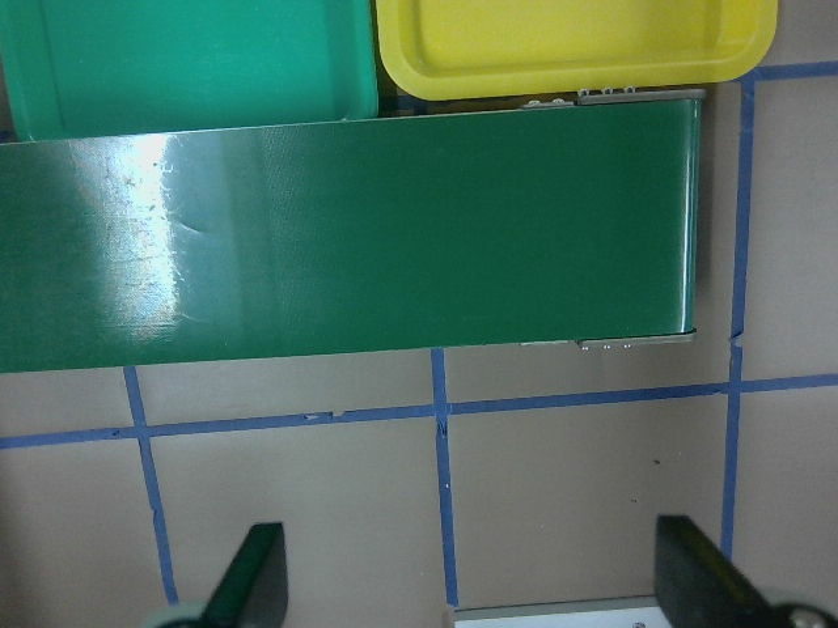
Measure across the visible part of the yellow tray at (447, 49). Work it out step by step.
Real size ≈ 25.7 cm
Opposite edges: (381, 49), (766, 49)
Apparent size = 766 - 381 = 385 px
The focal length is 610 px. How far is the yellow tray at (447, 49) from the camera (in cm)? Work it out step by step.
Distance = focal length · real size / apparent size = 610 · 25.7 / 385 = 40.7 cm
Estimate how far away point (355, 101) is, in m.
0.428
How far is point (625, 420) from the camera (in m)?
0.499
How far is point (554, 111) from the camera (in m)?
0.374
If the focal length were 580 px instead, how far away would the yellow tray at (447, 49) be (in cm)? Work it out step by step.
Distance = focal length · real size / apparent size = 580 · 25.7 / 385 = 38.7 cm
